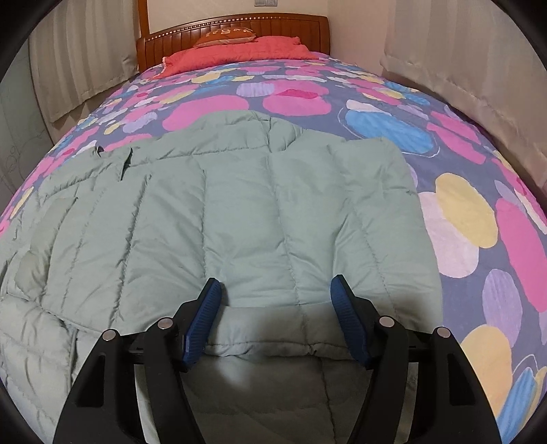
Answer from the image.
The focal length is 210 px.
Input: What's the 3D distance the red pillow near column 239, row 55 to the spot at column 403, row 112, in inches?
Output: I'd say 37.9 inches.
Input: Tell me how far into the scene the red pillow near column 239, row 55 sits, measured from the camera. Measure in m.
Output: The depth is 0.816 meters.
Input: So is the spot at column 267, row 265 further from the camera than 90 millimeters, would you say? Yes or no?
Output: Yes.
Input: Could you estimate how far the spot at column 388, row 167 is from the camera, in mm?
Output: 145 millimeters, roughly.
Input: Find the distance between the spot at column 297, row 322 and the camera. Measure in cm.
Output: 9.5 centimeters, roughly.
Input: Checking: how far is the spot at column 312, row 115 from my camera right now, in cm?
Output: Depth: 27.5 centimeters.
